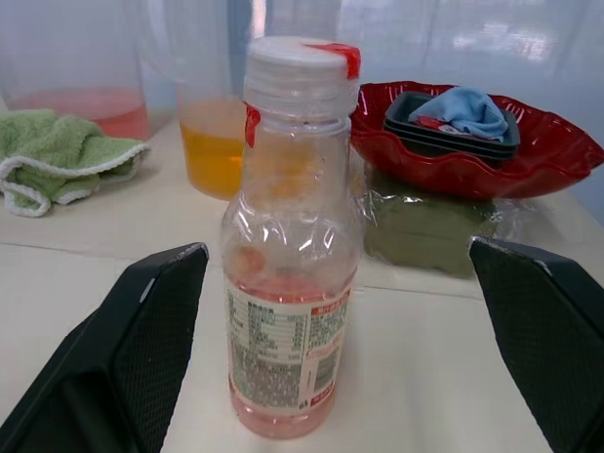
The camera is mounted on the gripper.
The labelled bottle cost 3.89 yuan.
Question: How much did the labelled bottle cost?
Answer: The labelled bottle cost 3.89 yuan.

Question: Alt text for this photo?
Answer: A clear plastic bottle with a printed label stands on a pale tabletop between two dark gripper fingers.

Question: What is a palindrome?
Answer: A palindrome is a word or phrase that reads the same forwards and backwards.

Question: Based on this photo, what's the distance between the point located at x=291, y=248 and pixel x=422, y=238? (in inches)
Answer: 8.0

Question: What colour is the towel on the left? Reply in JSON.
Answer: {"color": "green"}

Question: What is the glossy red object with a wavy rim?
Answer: A red bowl

